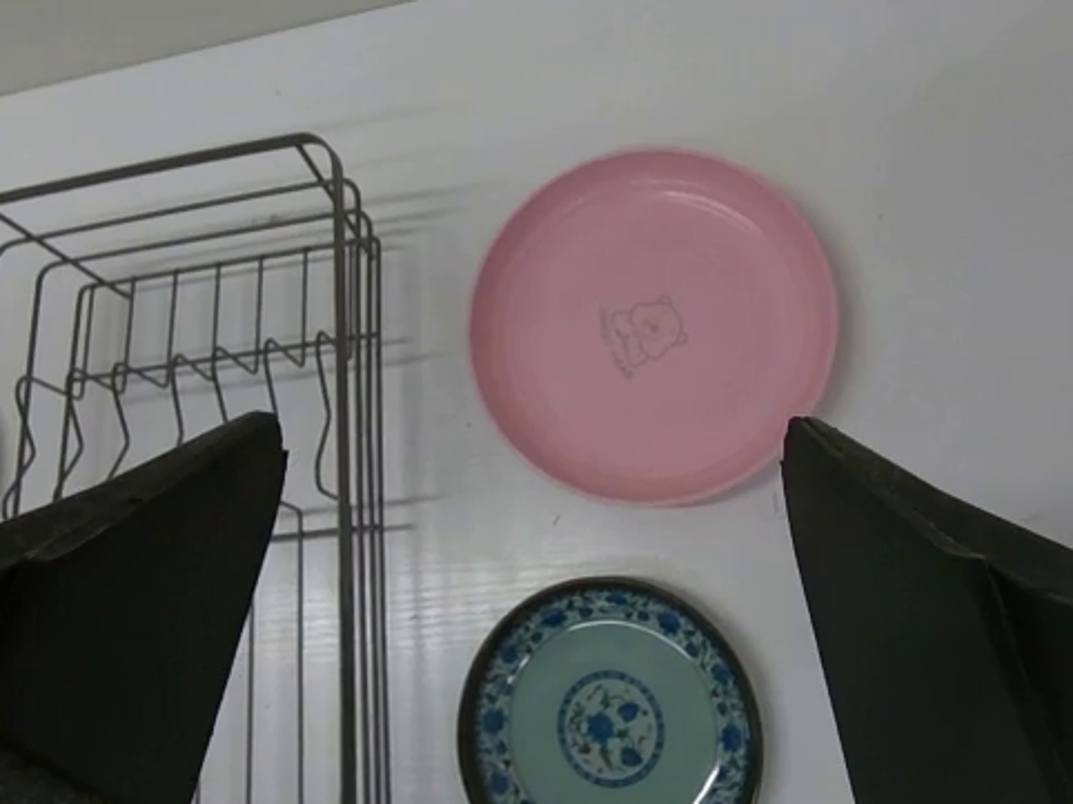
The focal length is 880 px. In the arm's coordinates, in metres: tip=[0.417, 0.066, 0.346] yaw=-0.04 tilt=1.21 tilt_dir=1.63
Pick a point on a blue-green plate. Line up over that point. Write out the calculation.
Blue-green plate: pixel (611, 724)
Where the gripper would land: (709, 558)
Offset right in the picture ≈ -0.053 m
Offset up in the picture ≈ -0.080 m
Picture right, in the arm's axes = (cos(yaw), sin(yaw)) = (cos(-0.04), sin(-0.04)) = (0.999, -0.040)
Picture up, in the arm's axes = (-sin(yaw), cos(yaw)) = (0.040, 0.999)
Move = offset right * picture right + offset up * picture up = -0.053 * (0.999, -0.040) + (-0.080) * (0.040, 0.999) = (-0.056, -0.078) m
Goal = tip + move = (0.417, 0.066) + (-0.056, -0.078) = (0.361, -0.012) m
Length of the move = sqrt((-0.056)^2 + (-0.078)^2) = 0.096 m
Already lined up (within 0.02 m)? 0.096 >= 0.02, so no
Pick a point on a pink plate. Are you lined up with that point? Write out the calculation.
Pink plate: pixel (655, 319)
Where the gripper would land: (709, 558)
Offset right in the picture ≈ -0.023 m
Offset up in the picture ≈ 0.129 m
Picture right, in the arm's axes = (cos(yaw), sin(yaw)) = (cos(-0.04), sin(-0.04)) = (0.999, -0.040)
Picture up, in the arm's axes = (-sin(yaw), cos(yaw)) = (0.040, 0.999)
Move = offset right * picture right + offset up * picture up = -0.023 * (0.999, -0.040) + 0.129 * (0.040, 0.999) = (-0.018, 0.130) m
Goal = tip + move = (0.417, 0.066) + (-0.018, 0.130) = (0.399, 0.196) m
Length of the move = sqrt((-0.018)^2 + 0.130^2) = 0.131 m
Lined up (within 0.02 m)? 0.131 >= 0.02, so no
